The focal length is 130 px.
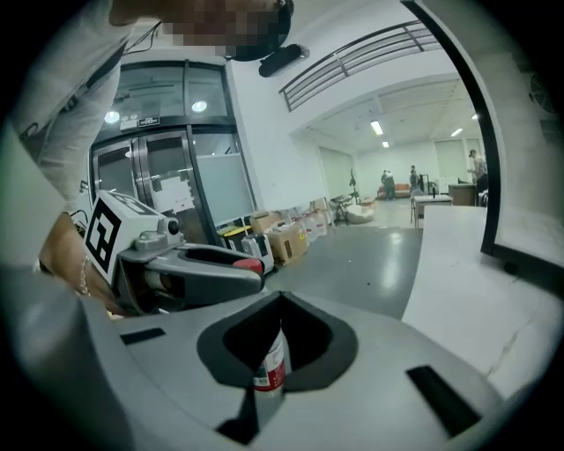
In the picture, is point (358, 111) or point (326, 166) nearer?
point (358, 111)

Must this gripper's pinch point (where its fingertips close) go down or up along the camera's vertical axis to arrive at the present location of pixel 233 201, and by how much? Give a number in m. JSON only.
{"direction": "up", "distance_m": 0.517}

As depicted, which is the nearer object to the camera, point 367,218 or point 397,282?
point 397,282

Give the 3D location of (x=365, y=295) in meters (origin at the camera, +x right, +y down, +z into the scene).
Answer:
(0.682, 0.586, 0.941)

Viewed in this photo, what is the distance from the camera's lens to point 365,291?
988mm

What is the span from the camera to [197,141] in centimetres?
187.2

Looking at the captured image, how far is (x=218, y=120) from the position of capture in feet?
6.296

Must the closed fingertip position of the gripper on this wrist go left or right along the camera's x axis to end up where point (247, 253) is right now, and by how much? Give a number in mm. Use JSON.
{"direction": "left", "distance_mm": 456}

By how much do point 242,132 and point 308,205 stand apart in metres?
1.948

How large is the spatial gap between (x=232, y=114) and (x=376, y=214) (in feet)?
15.650

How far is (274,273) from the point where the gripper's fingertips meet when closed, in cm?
165.1

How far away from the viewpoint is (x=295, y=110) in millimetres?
2401

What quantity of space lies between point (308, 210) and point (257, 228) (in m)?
1.185

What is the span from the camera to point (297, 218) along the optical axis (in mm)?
2331

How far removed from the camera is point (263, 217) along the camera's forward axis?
2.052 meters

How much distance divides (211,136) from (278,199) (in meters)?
1.808

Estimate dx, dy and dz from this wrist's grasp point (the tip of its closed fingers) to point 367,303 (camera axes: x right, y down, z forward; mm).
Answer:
(667, 558, 750)

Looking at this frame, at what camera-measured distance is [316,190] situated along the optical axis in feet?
11.639

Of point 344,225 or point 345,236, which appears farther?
point 344,225

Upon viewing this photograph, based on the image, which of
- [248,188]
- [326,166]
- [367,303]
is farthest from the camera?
[326,166]

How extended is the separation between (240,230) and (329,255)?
1.408m

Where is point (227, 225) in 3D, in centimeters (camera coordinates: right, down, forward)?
(-104.1, -0.6, 232.2)

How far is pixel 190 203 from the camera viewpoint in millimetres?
1826

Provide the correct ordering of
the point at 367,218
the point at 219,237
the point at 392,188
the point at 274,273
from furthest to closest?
the point at 392,188 > the point at 367,218 > the point at 219,237 > the point at 274,273

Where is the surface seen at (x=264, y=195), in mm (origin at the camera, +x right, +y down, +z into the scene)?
(-366, -583, 2419)

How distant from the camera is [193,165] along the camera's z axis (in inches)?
70.10

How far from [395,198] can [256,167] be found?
6727mm
